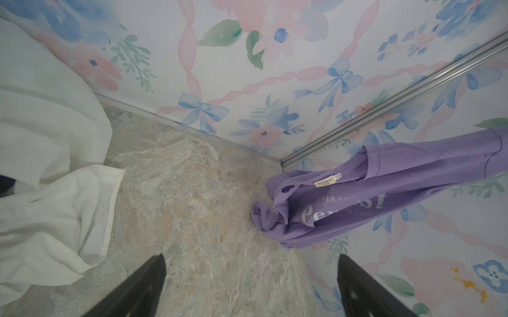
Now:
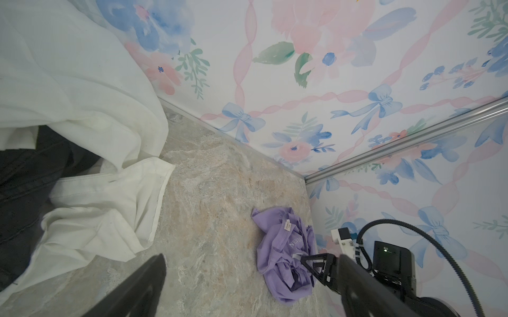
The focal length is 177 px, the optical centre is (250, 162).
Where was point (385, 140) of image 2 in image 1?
[352, 115]
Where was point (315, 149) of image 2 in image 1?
[285, 131]
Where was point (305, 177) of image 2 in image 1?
[281, 161]
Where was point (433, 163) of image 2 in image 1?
[396, 132]
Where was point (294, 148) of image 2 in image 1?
[265, 133]
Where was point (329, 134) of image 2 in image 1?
[297, 115]
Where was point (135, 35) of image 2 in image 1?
[47, 24]
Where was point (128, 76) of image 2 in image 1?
[45, 75]
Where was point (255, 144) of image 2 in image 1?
[223, 134]
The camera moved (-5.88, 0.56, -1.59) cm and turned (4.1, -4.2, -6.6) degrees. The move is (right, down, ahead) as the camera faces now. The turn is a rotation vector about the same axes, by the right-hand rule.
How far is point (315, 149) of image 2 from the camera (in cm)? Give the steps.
Match in image 1: (285, 131)
Lens distortion: small
Without the rotation = (285, 131) rotated by (-4.1, 4.2, 6.6) degrees = (301, 148)
Parallax in x = 301 - 315 = -14 px
Pixels from centre = 301 - 250 = 51 px
Depth = (focal length * move right - pixels from centre * move ahead) / parallax = (177 * (-5.88) - 51 * (-1.59)) / (-14) = (-1040.76 - (-81.09)) / (-14) = -959.67 / (-14) = 68.5 cm
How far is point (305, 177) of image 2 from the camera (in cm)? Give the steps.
Match in image 1: (281, 161)
Lens distortion: small
Without the rotation = (281, 161) rotated by (-4.1, 4.2, 6.6) degrees = (294, 178)
Parallax in x = 294 - 305 = -11 px
Pixels from centre = 294 - 250 = 44 px
Depth = (focal length * move right - pixels from centre * move ahead) / parallax = (177 * (-5.88) - 44 * (-1.59)) / (-11) = (-1040.76 - (-69.96)) / (-11) = -970.8 / (-11) = 88.3 cm
